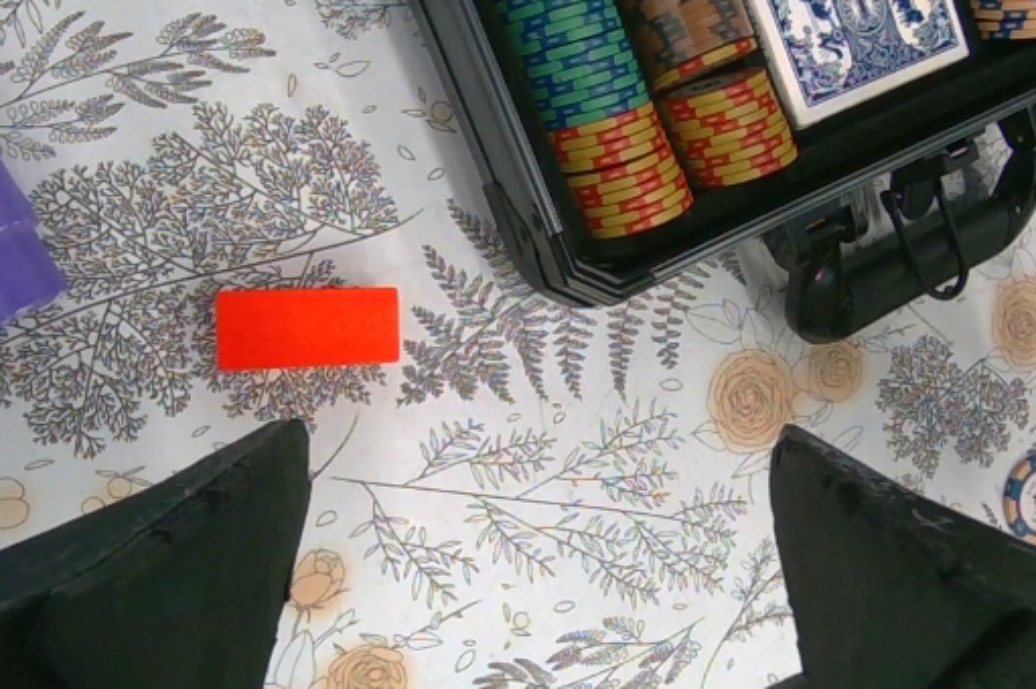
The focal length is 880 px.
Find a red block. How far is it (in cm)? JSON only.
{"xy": [286, 327], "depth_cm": 26.2}
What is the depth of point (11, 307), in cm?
23.1
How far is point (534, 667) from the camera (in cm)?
30.9
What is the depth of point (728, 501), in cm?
33.6
